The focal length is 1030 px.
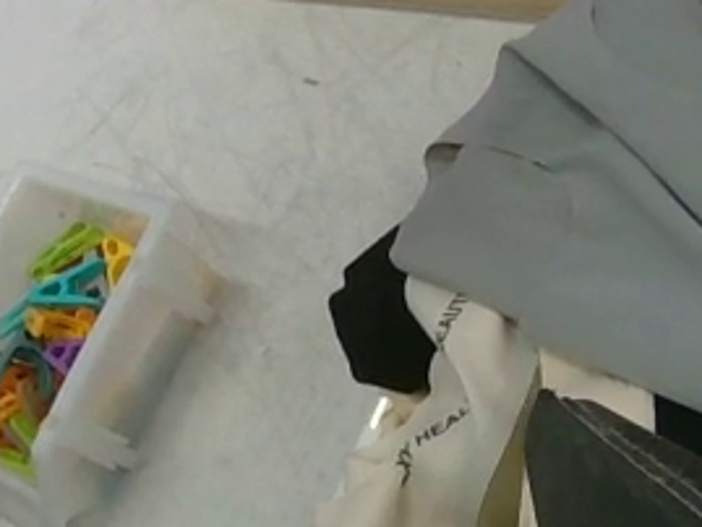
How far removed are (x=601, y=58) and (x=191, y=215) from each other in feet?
0.949

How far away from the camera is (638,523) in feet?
0.353

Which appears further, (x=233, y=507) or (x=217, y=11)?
(x=217, y=11)

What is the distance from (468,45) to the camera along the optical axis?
586 mm

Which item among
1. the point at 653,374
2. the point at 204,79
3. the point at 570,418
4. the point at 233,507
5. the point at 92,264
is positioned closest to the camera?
the point at 570,418

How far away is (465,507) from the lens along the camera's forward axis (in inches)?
13.92

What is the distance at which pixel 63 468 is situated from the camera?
1.633ft

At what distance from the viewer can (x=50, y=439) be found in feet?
1.584

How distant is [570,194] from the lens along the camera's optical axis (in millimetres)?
384

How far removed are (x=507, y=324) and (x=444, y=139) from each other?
0.118 m

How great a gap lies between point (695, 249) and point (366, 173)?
0.262 metres

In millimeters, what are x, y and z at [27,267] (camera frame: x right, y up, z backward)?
(-189, -2, -585)

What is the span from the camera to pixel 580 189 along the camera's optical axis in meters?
0.382

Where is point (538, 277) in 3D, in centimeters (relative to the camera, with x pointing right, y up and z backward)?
(6.5, -0.5, -36.8)

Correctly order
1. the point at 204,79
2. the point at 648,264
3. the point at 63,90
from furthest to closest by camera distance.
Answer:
the point at 63,90, the point at 204,79, the point at 648,264

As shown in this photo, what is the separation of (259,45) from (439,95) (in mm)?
134

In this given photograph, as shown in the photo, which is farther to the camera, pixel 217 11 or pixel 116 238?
pixel 217 11

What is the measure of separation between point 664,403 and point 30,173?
1.253 feet

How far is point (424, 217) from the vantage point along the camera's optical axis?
1.394 ft

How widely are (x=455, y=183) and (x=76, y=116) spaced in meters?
0.353

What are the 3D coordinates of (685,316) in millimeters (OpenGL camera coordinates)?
(102, -17, -327)

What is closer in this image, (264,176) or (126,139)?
(264,176)

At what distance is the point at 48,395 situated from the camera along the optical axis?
1.795 ft
